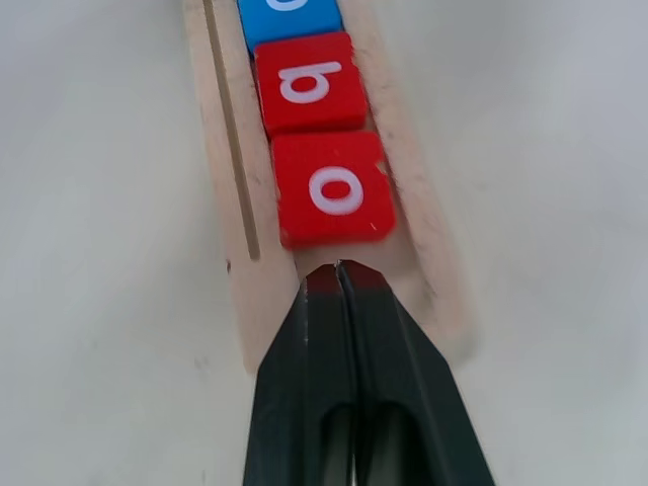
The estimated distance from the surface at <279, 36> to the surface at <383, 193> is 6.0 centimeters.
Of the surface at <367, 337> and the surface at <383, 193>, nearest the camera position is the surface at <367, 337>.
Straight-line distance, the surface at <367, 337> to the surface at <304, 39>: 9.2 centimeters.
